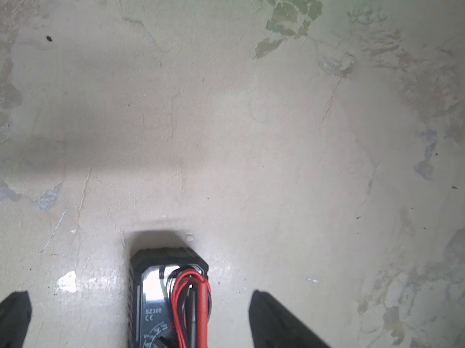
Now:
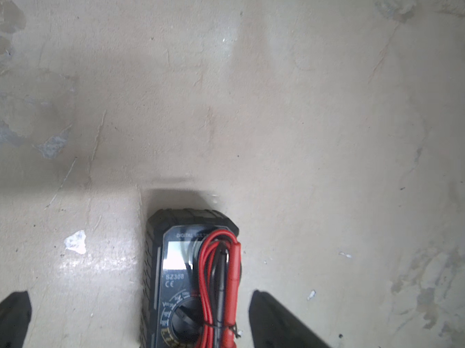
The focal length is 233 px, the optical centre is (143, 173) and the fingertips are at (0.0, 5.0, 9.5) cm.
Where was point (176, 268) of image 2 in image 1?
[155, 303]
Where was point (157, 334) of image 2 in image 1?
out of view
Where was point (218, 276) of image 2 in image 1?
[190, 309]
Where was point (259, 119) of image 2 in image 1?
[225, 166]
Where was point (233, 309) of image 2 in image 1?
[205, 338]
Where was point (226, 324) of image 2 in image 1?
out of view
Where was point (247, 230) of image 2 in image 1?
[220, 263]
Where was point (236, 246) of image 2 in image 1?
[203, 283]
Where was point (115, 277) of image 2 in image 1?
[102, 312]
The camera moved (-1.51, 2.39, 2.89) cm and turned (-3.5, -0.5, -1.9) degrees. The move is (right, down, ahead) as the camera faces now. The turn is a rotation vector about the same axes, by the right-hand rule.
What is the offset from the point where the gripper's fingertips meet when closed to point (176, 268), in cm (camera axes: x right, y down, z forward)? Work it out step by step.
Match in image 1: (155, 303)
Lens distortion: small
Without the rotation = (155, 303) rotated by (3.5, 0.5, 1.9) degrees = (153, 285)
Parallax in x = 153 − 176 = -23 px
Pixels from centre = 153 − 143 = 10 px
Depth = (focal length × move right − pixels from centre × move ahead) ÷ parallax = (233 × (-1.51) − 10 × 2.89) ÷ (-23) = (-351.83 − 28.9) ÷ (-23) = -380.73 ÷ (-23) = 16.6 cm
Right of the camera ≈ 2.4 cm
Down from the camera ≈ 6.4 cm
From the fingertips = (right, down, depth) − fingertips = (2.4, 6.4, 16.6) − (0.0, 5.0, 9.5) = (2.4, 1.4, 7.1) cm
Between the fingers? no
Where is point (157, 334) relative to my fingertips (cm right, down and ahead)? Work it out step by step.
Match in image 1: out of view, so can't triangulate
Depth by eye ≈ 16.1 cm
Right of the camera ≈ 1.0 cm
Down from the camera ≈ 10.5 cm
From the fingertips = (right, down, depth) − fingertips = (1.0, 10.5, 16.1) − (0.0, 5.0, 9.5) = (1.0, 5.5, 6.6) cm
Between the fingers? no
